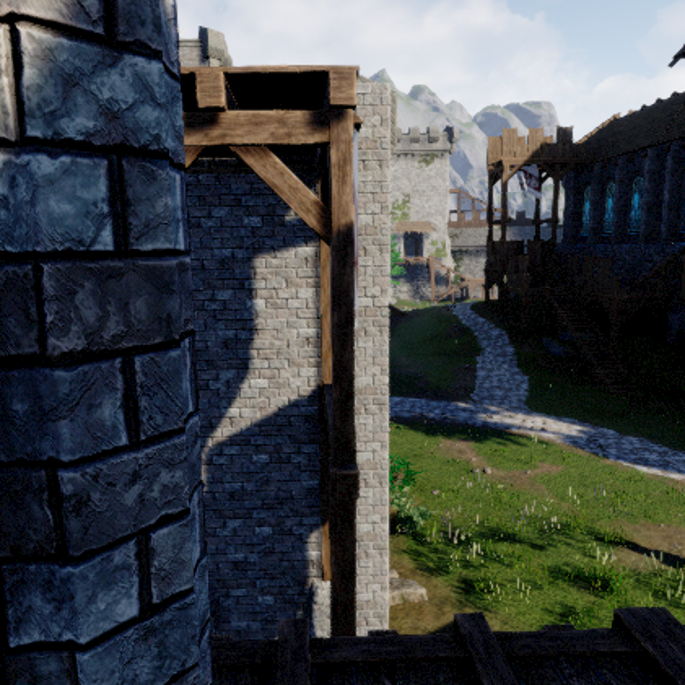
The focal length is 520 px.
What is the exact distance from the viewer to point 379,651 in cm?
286

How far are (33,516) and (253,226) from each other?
8461mm

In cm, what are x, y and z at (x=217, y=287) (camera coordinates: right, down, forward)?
(-232, -103, 940)

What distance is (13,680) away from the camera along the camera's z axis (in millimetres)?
1297

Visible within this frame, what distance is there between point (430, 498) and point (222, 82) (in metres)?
15.1

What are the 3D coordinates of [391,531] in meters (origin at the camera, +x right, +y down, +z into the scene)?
(1.36, 5.41, 15.28)

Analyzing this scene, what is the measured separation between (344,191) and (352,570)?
4397 millimetres

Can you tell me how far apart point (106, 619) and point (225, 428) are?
8.78 meters

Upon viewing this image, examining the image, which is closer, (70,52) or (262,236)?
(70,52)

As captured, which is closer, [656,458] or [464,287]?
[656,458]

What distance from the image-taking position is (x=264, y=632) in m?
10.7

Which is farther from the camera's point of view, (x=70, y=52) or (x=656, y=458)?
(x=656, y=458)

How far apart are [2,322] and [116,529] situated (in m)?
0.59

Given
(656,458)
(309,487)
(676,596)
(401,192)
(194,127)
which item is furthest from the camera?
(401,192)

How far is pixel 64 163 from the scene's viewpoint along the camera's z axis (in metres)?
1.12

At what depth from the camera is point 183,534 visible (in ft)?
4.86

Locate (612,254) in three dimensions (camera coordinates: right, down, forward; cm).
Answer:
(1848, -612, 3689)

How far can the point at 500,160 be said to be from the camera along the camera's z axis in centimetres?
3874

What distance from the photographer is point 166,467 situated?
141cm

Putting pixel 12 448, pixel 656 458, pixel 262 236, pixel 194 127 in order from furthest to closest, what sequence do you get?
pixel 656 458, pixel 262 236, pixel 194 127, pixel 12 448

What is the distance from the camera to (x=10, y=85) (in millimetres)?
1056

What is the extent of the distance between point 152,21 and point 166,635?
5.38 feet

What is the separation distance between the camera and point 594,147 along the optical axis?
132 ft
